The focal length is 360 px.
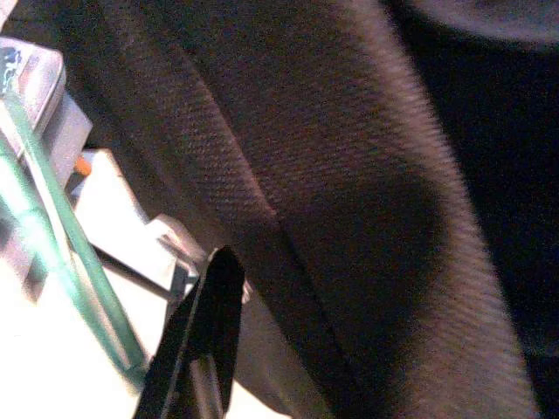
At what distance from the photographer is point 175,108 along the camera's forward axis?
7.1 centimetres

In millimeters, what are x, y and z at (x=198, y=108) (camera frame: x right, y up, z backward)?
(-17, 20, -71)

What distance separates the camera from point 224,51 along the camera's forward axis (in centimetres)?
6.6

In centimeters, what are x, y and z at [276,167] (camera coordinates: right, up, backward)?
(-0.1, 0.8, -6.9)

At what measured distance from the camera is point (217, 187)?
0.240ft

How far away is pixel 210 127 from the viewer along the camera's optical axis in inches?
2.79

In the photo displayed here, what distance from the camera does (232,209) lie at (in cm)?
7.4

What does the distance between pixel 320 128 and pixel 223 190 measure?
2.4cm

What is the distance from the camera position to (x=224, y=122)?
7.1 cm

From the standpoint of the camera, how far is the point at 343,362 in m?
0.079

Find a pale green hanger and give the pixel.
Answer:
[61,263]

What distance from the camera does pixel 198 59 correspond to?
70mm

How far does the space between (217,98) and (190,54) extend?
0.010 m

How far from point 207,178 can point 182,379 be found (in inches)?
1.52
